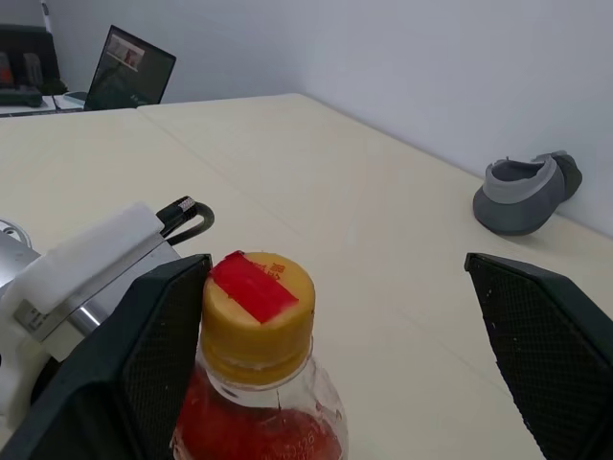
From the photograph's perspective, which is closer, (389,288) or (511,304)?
(511,304)

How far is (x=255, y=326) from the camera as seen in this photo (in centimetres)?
8.4

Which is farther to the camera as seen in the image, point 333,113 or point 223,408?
point 333,113

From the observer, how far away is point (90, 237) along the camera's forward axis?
0.350 feet

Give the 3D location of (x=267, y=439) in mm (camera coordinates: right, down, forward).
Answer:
(-9, 56, 100)

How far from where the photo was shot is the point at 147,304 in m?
0.069

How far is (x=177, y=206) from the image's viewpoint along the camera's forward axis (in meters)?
0.145

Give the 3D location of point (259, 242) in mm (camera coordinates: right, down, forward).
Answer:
(-42, 13, 388)

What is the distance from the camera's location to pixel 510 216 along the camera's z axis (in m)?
0.460

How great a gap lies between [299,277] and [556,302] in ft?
0.179

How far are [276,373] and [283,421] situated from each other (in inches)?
0.73

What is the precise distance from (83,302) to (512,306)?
0.108m

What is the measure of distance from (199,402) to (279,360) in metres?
0.029

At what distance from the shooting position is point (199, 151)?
1.798 ft

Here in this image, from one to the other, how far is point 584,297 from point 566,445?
27 mm

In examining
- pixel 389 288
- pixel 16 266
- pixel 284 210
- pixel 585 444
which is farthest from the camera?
pixel 284 210

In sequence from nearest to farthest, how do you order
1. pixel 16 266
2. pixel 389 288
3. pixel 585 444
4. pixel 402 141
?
pixel 585 444, pixel 16 266, pixel 389 288, pixel 402 141

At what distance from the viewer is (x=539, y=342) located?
7.3 centimetres

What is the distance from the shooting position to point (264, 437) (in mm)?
100

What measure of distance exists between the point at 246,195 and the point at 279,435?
38.2 cm

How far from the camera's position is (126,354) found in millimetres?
59

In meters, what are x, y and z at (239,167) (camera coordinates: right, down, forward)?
(-0.084, -0.088, 0.526)

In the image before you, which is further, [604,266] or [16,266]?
[604,266]
